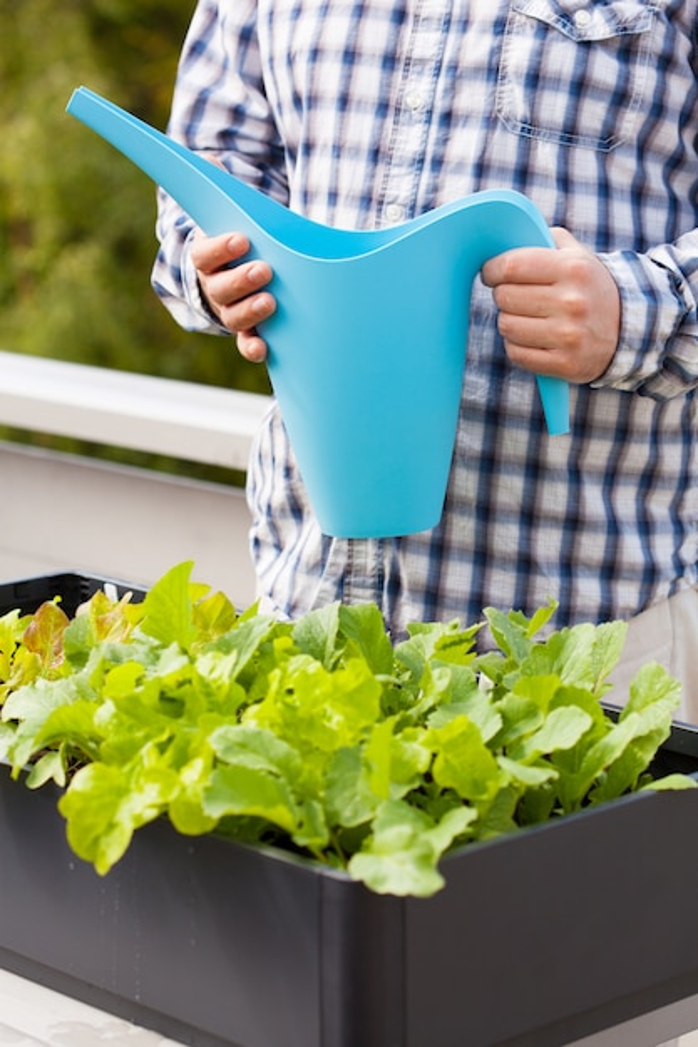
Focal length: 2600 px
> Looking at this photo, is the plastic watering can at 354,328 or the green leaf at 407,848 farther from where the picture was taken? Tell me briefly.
The farther one is the plastic watering can.
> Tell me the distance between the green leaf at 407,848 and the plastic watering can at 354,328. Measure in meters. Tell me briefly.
Just about 0.49 m.
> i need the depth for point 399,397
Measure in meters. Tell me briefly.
I'd estimate 1.95 m.
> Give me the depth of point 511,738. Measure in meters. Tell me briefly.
It's 1.67 m away.
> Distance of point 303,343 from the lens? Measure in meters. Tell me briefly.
Roughly 1.94 m from the viewpoint.
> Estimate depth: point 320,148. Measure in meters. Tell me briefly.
2.21 m, roughly.
